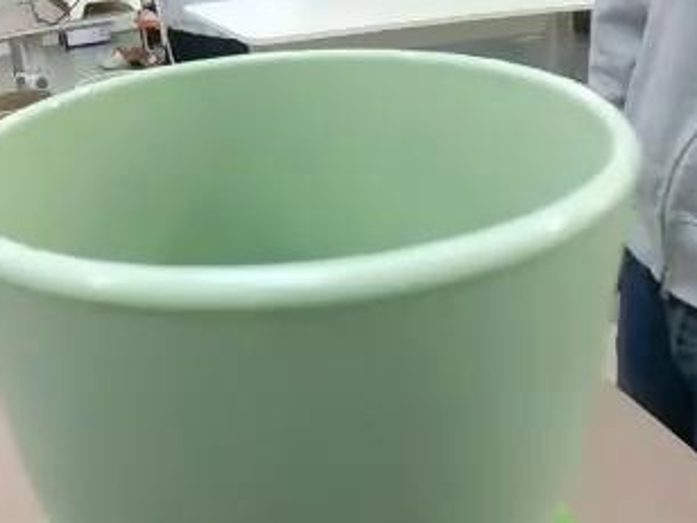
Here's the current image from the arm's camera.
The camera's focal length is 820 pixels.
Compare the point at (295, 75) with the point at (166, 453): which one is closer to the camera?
The point at (166, 453).
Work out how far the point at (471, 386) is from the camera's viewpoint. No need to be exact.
6 cm.
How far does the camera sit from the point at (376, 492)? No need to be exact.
7 cm.
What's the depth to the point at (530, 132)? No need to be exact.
10 cm.
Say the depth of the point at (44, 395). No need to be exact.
7 cm.
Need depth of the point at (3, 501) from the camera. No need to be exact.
49 cm.
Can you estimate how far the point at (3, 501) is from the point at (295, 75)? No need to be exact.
48 cm.
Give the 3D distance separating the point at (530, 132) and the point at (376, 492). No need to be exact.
5 cm.
